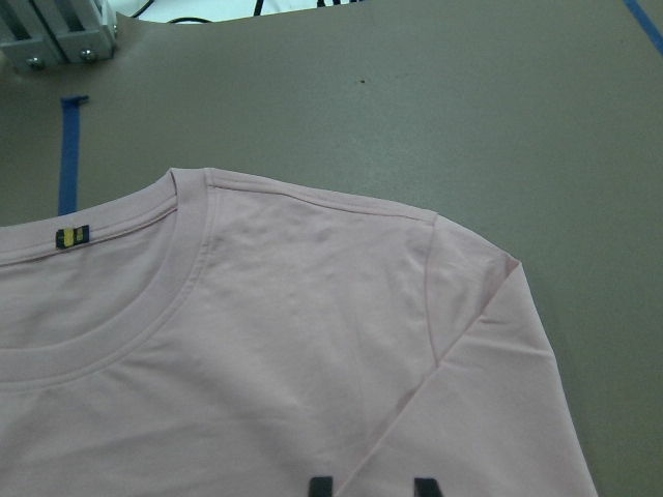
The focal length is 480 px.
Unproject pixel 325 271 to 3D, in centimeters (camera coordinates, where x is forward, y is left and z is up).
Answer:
(25.5, 0.4, -1.3)

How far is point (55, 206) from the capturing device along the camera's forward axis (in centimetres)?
27.1

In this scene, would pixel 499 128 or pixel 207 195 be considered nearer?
pixel 207 195

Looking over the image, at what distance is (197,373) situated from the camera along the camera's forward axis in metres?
0.229

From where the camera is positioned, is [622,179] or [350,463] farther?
[622,179]

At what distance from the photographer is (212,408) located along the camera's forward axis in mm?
222

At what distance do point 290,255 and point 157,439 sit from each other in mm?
109

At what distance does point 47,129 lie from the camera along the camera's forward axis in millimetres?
295

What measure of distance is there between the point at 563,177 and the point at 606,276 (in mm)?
65

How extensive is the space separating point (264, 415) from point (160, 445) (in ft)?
0.157

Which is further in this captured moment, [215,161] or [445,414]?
[215,161]

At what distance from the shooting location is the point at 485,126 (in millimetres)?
302

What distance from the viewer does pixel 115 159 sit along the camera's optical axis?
28.6 centimetres

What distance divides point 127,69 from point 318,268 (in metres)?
0.193

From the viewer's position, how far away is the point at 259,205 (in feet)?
0.894

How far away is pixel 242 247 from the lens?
26.0cm

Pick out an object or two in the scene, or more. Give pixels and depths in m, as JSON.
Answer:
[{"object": "ribbed collar", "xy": [191, 250], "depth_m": 0.259}]

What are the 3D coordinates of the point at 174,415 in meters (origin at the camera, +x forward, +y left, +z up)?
(0.221, 0.073, -0.078)
